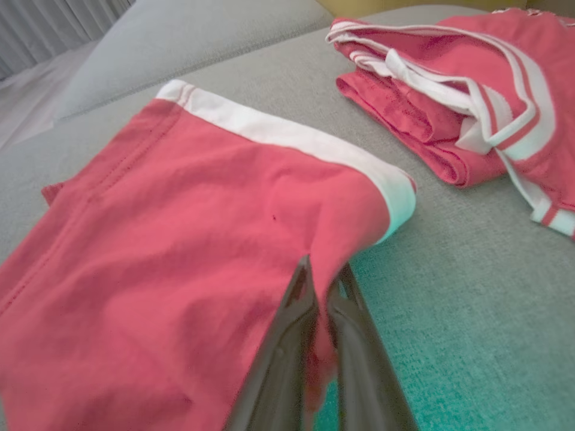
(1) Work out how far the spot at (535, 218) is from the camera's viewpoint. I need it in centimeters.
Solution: 11.9 cm.
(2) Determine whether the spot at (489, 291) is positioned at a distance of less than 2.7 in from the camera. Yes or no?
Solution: No.
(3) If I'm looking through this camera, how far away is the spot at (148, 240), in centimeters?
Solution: 12.4 cm.
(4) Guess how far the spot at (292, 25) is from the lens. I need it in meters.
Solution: 0.535 m.
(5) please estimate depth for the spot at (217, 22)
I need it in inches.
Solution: 23.0 in.
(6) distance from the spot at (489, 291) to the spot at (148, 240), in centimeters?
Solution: 14.0 cm.
